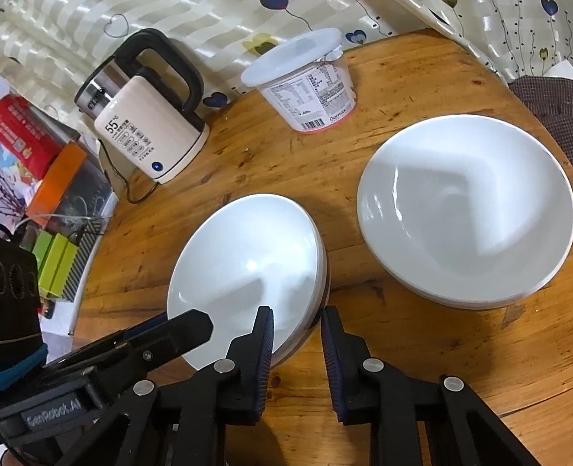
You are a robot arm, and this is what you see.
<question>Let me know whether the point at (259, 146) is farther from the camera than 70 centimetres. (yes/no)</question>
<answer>no</answer>
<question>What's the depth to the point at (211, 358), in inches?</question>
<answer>roughly 5.6 inches</answer>
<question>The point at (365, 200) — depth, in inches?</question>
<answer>roughly 5.0 inches</answer>
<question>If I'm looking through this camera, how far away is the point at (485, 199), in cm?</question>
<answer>roughly 12.3 centimetres</answer>
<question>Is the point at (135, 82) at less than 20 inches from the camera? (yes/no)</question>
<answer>yes</answer>
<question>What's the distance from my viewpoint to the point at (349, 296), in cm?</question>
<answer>roughly 16.9 centimetres</answer>
